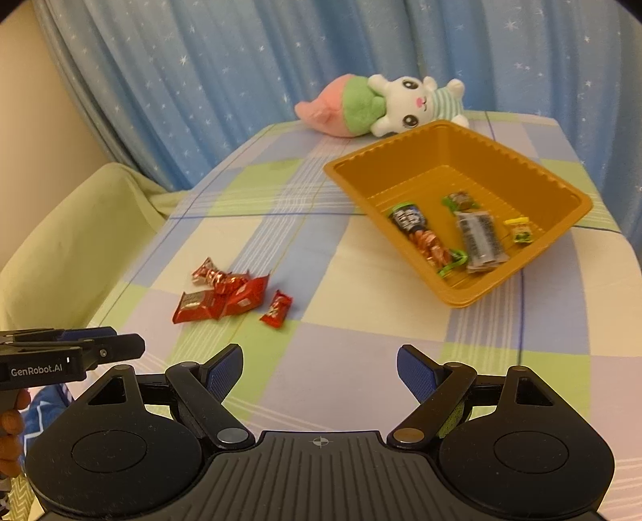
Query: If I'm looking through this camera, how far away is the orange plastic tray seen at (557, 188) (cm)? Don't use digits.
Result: twenty-four centimetres
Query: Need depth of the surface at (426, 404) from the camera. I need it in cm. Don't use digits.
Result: seven centimetres
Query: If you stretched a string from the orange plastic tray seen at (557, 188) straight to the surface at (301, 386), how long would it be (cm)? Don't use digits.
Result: thirty-four centimetres
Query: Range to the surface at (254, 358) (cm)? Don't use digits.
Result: thirty centimetres
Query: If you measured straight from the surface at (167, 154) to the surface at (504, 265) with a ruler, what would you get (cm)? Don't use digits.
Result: one hundred forty-two centimetres
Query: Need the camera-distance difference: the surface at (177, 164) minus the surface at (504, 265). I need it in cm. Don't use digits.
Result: ninety-six centimetres
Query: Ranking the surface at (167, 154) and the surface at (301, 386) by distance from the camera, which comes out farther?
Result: the surface at (167, 154)
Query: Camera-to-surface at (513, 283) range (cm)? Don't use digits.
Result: twenty-six centimetres
